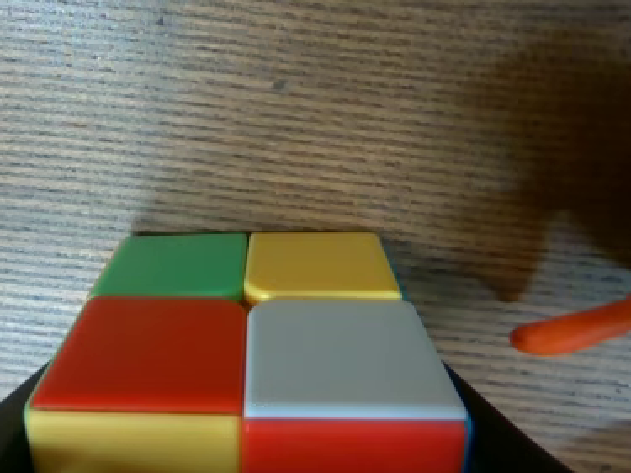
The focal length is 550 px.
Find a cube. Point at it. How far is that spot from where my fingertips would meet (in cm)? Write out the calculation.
Where the fingertips would meet: pixel (244, 366), depth ~ 9.5 cm
Cube: pixel (303, 265), depth ~ 9.0 cm
Forward = object depth - fingertip depth = 9.0 - 9.5 = -0.5 cm
Right of the fingertips ~ 1.0 cm
Down from the fingertips ~ -1.9 cm
Distance = sqrt(forward**2 + right**2 + down**2) = sqrt((-0.5)**2 + 1.0**2 + (-1.9)**2) = 2.2 cm
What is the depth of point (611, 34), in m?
0.093
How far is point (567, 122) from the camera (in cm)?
9.8
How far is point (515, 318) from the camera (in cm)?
11.0
